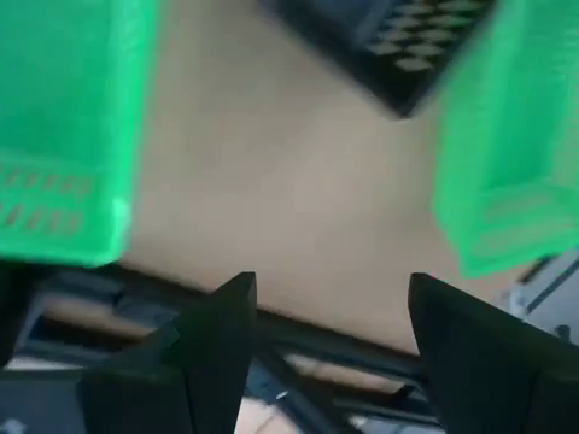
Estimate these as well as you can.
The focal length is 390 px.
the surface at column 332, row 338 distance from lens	33.4 cm
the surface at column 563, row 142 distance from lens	28.0 cm
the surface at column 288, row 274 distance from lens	29.7 cm
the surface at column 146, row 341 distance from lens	6.7 cm
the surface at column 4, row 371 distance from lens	3.6 cm
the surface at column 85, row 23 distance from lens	17.6 cm
